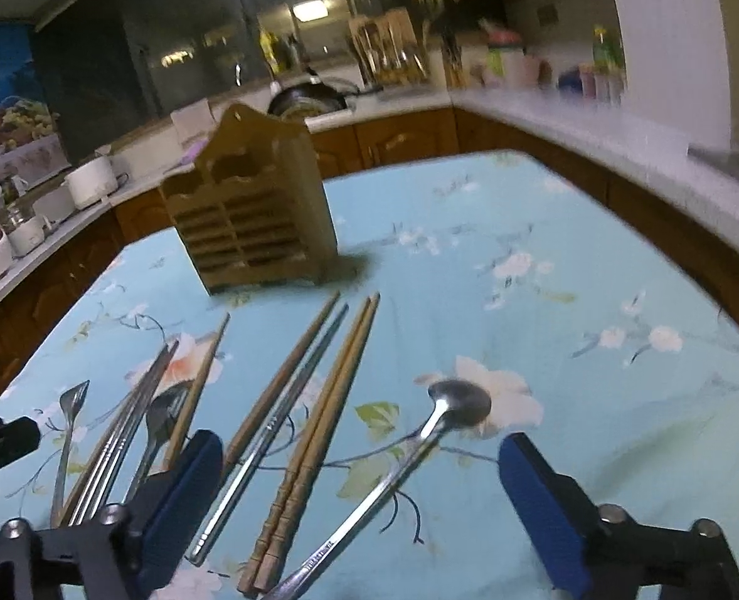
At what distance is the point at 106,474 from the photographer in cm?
20.8

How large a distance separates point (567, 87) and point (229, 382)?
143.8 cm

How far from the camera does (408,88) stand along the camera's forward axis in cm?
150.4

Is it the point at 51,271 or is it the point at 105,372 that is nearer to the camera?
the point at 105,372

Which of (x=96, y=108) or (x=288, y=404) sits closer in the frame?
(x=288, y=404)

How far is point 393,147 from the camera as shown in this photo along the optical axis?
1.309m

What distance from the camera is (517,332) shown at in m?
0.244

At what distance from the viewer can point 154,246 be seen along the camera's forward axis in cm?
62.7

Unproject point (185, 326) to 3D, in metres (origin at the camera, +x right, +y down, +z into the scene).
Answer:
(-0.183, 0.024, 0.354)

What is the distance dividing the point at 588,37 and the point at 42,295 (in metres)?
2.063

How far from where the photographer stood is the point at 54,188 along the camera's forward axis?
4.947 feet

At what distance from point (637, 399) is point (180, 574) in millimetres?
263

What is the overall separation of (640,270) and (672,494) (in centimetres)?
20.2

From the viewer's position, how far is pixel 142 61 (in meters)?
1.589

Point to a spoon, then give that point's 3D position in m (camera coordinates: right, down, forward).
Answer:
(389, 472), at (0.010, 0.086, 0.180)

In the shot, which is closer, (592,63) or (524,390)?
(524,390)

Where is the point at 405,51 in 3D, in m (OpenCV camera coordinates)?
(0.159, -1.066, 1.406)

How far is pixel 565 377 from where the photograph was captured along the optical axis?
20.2 cm
